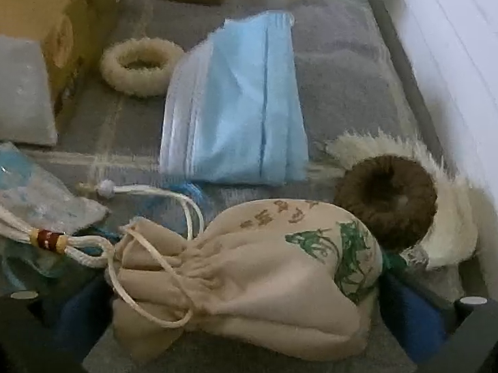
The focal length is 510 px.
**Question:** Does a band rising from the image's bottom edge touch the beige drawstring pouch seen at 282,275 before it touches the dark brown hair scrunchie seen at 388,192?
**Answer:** Yes

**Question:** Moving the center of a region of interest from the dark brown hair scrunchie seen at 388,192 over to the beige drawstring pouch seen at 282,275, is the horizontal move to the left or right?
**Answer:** Left

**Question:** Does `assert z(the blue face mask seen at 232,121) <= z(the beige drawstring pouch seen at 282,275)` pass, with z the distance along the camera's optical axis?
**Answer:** No

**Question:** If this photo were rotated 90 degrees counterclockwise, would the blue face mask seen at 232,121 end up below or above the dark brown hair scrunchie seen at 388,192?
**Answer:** Below

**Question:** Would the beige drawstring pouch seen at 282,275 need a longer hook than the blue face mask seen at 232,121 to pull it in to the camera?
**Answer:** No

